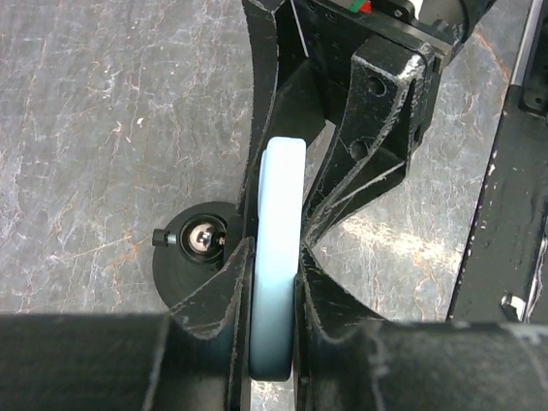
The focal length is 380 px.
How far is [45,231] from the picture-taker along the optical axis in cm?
38.0

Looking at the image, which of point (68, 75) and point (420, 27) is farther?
point (68, 75)

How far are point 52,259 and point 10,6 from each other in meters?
0.310

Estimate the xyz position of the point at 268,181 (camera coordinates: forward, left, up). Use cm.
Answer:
(11.4, 0.2, 0.7)

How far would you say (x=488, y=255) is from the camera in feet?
1.150

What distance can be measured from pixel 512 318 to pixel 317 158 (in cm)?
23.1

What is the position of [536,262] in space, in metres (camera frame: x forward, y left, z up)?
(0.345, -0.243, -0.052)

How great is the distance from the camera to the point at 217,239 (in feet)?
0.613

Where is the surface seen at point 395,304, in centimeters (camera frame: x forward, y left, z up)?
(34.8, -11.2, -9.1)

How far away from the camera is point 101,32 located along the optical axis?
428 millimetres

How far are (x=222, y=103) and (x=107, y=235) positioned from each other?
0.581 ft

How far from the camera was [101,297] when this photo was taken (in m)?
0.363

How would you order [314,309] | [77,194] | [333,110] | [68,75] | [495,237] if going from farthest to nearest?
[68,75], [77,194], [495,237], [333,110], [314,309]

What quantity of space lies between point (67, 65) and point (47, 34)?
0.050 m

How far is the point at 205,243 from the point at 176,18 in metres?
0.343

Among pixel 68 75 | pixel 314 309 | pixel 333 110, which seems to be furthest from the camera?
pixel 68 75

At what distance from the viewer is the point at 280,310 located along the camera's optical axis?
102mm

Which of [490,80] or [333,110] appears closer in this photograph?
[333,110]

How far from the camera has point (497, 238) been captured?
1.159 feet

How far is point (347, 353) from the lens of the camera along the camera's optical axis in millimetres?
44

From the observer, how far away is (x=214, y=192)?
1.245 ft

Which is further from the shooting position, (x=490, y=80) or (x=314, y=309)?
(x=490, y=80)

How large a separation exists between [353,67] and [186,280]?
0.876 ft
